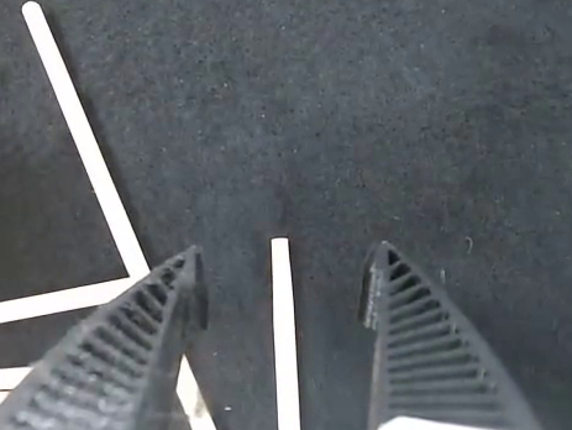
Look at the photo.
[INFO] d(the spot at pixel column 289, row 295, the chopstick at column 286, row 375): 0.021 m
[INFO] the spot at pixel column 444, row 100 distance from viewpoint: 0.167 m
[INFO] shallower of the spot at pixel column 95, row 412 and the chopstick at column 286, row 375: the spot at pixel column 95, row 412
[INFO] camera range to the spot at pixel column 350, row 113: 0.168 m
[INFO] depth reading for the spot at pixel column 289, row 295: 0.159 m
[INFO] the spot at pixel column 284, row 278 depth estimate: 0.160 m
